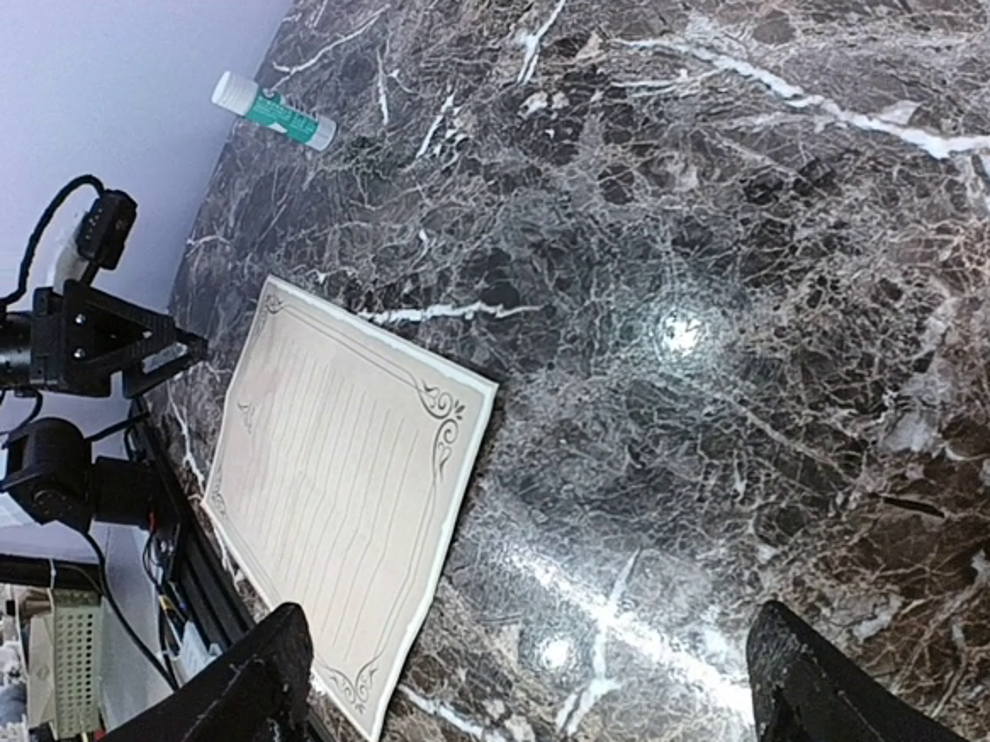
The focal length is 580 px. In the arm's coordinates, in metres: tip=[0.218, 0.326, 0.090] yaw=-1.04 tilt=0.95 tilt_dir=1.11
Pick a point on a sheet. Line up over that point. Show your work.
Sheet: pixel (352, 432)
Going straight down, the gripper lands at: (703, 588)
Gap right in the image ≈ -0.175 m
Gap up in the image ≈ 0.065 m
Image right, in the arm's axes = (cos(yaw), sin(yaw)) = (cos(-1.04), sin(-1.04)) = (0.506, -0.862)
Image up, in the arm's axes = (-sin(yaw), cos(yaw)) = (0.862, 0.506)
Move = gap right · image right + gap up · image up = -0.175 · (0.506, -0.862) + 0.065 · (0.862, 0.506) = (-0.033, 0.184) m
Target = tip + move = (0.218, 0.326) + (-0.033, 0.184) = (0.185, 0.510) m
Length of the move = √((-0.033)² + 0.184²) = 0.187 m
Lined up before the move (within 0.02 m)? 0.187 ≥ 0.02, so no
